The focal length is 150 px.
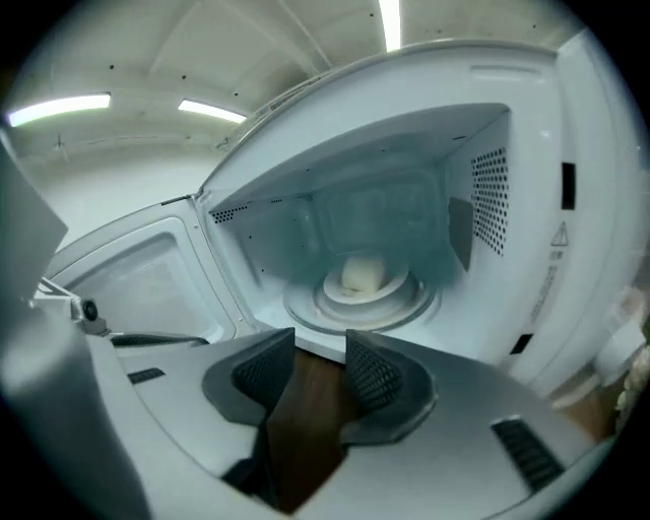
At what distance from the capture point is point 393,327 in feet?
0.518

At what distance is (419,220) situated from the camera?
0.939 ft

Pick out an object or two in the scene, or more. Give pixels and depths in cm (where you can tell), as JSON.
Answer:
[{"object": "round glass turntable", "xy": [305, 305]}, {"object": "dish", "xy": [362, 287], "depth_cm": 21.1}]

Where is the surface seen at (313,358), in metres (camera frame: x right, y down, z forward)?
(-0.017, 0.140, 0.193)

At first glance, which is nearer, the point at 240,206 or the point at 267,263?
the point at 240,206

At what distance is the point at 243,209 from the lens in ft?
0.711

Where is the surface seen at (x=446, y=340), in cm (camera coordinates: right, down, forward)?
(12.1, 8.3, 11.9)

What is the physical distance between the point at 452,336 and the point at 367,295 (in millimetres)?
111

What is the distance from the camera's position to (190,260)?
0.531ft

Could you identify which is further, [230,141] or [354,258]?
[230,141]

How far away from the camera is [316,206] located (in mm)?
384

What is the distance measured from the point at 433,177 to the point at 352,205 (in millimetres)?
179

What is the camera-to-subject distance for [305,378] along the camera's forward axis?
6.53 inches

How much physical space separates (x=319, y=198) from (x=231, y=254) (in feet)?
0.836

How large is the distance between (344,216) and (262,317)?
0.284m

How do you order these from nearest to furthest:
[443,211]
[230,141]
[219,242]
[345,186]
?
[219,242]
[443,211]
[345,186]
[230,141]

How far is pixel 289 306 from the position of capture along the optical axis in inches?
9.60

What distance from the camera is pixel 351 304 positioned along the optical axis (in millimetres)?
184
